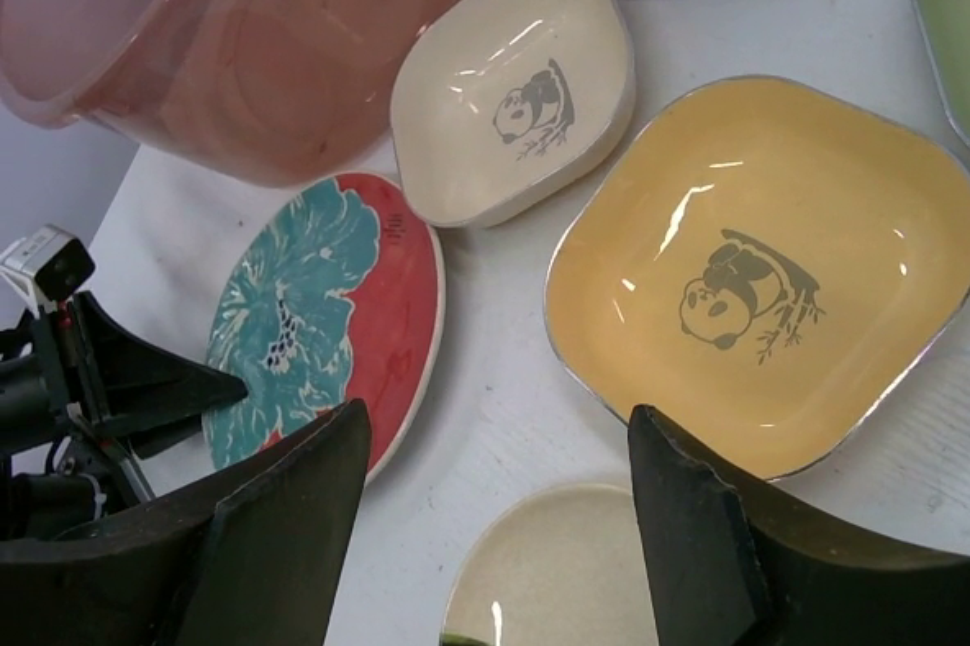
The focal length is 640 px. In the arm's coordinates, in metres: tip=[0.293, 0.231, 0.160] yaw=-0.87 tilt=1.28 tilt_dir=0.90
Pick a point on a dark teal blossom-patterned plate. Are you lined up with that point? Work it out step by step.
Dark teal blossom-patterned plate: pixel (330, 317)
Spot straight below the gripper: (700, 485)
Gap right in the picture ≈ -0.223 m
Gap up in the picture ≈ 0.116 m
Picture right, in the arm's axes = (cos(yaw), sin(yaw)) = (cos(-0.87), sin(-0.87)) = (0.645, -0.764)
Picture up, in the arm's axes = (-sin(yaw), cos(yaw)) = (0.764, 0.645)
Move = gap right × picture right + gap up × picture up = -0.223 × (0.645, -0.764) + 0.116 × (0.764, 0.645) = (-0.055, 0.245) m
New position = tip + move = (0.293, 0.231) + (-0.055, 0.245) = (0.238, 0.476) m
Distance to move = √((-0.055)² + 0.245²) = 0.251 m
Lined up (within 0.02 m)? 0.251 ≥ 0.02, so no
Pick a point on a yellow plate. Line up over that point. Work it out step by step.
Yellow plate: pixel (777, 248)
Spot straight below the gripper: (700, 485)
Gap right in the picture ≈ 0.042 m
Gap up in the picture ≈ 0.094 m
Picture right, in the arm's axes = (cos(yaw), sin(yaw)) = (cos(-0.87), sin(-0.87)) = (0.645, -0.764)
Picture up, in the arm's axes = (-sin(yaw), cos(yaw)) = (0.764, 0.645)
Move = gap right × picture right + gap up × picture up = 0.042 × (0.645, -0.764) + 0.094 × (0.764, 0.645) = (0.099, 0.029) m
New position = tip + move = (0.293, 0.231) + (0.099, 0.029) = (0.392, 0.260) m
Distance to move = √(0.099² + 0.029²) = 0.103 m
Lined up before the move (within 0.02 m)? 0.103 ≥ 0.02, so no
